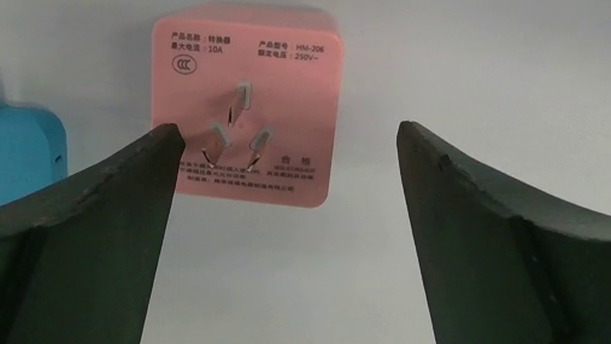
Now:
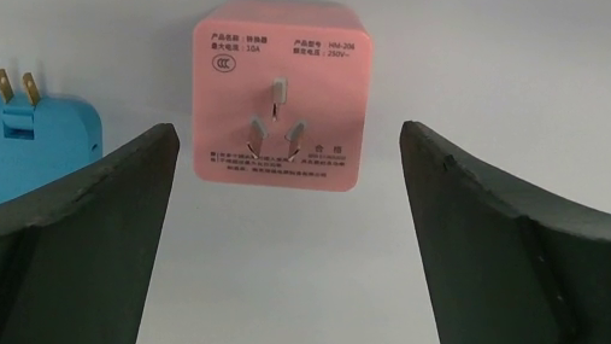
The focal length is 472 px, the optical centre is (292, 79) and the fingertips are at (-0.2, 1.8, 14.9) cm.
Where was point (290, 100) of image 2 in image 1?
[255, 106]
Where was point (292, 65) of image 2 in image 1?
[257, 68]
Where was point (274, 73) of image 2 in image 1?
[237, 76]
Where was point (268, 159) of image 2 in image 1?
[231, 170]
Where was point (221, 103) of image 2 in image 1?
[181, 107]
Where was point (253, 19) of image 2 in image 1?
[217, 19]
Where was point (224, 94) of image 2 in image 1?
[185, 98]
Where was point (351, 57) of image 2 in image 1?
[320, 60]
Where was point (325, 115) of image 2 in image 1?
[293, 122]
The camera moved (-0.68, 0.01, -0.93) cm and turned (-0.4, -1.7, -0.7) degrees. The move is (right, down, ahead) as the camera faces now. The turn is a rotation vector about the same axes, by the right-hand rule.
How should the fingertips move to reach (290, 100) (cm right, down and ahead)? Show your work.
Match in image 1: (255, 106)
Lens distortion: small
Without the rotation = (255, 106) rotated by (0.4, 1.7, 0.7) degrees = (269, 102)
Shift in x = 269 - 290 = -21 px
Pixels from centre = 269 - 292 = -23 px
Depth = (focal length * move right - pixels from centre * move ahead) / shift = (472 * (-0.68) - (-23) * (-0.93)) / (-21) = (-320.96 - 21.39) / (-21) = -342.35 / (-21) = 16.3 cm
Right of the camera = (x - centre x) * depth / focal length = (290 - 292) * 16.3 / 472 = -0.1 cm
Down from the camera = (y - centre y) * depth / focal length = (100 - 79) * 16.3 / 472 = 0.7 cm
From the fingertips = (right, down, depth) - fingertips = (-0.1, 0.7, 16.3) - (-0.2, 1.8, 14.9) = (0.1, -1.1, 1.4) cm
Would the fingertips close on that exact spot? no
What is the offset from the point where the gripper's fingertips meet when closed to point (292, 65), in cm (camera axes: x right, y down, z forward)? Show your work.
Match in image 1: (257, 68)
Lens distortion: small
Without the rotation = (257, 68) rotated by (0.4, 1.7, 0.7) degrees = (271, 64)
Shift in x = 271 - 292 = -21 px
Pixels from centre = 271 - 292 = -21 px
Depth = (focal length * move right - pixels from centre * move ahead) / shift = (472 * (-0.68) - (-21) * (-0.93)) / (-21) = (-320.96 - 19.53) / (-21) = -340.49 / (-21) = 16.2 cm
Right of the camera = (x - centre x) * depth / focal length = (292 - 292) * 16.2 / 472 = 0.0 cm
Down from the camera = (y - centre y) * depth / focal length = (65 - 79) * 16.2 / 472 = -0.5 cm
From the fingertips = (right, down, depth) - fingertips = (0.0, -0.5, 16.2) - (-0.2, 1.8, 14.9) = (0.2, -2.3, 1.3) cm
Would the fingertips close on that exact spot? no
